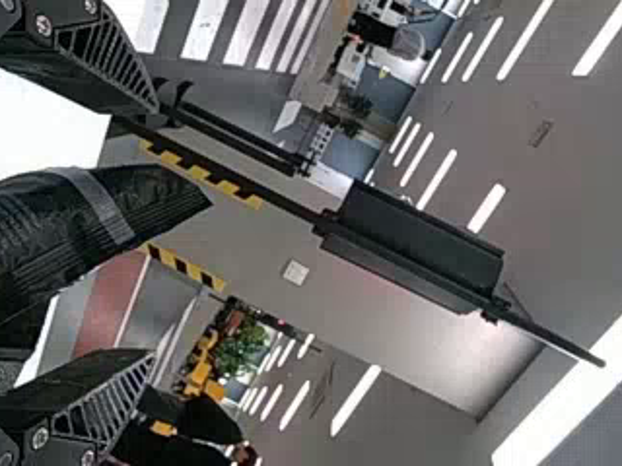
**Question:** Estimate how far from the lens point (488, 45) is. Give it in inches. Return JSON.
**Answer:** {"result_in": 279.5}

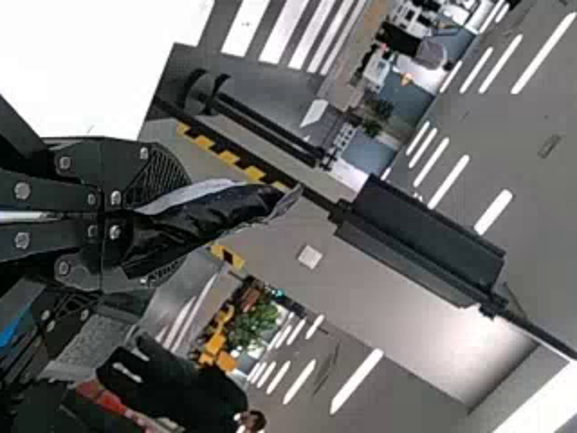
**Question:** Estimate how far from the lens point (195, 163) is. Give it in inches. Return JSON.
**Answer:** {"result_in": 98.0}

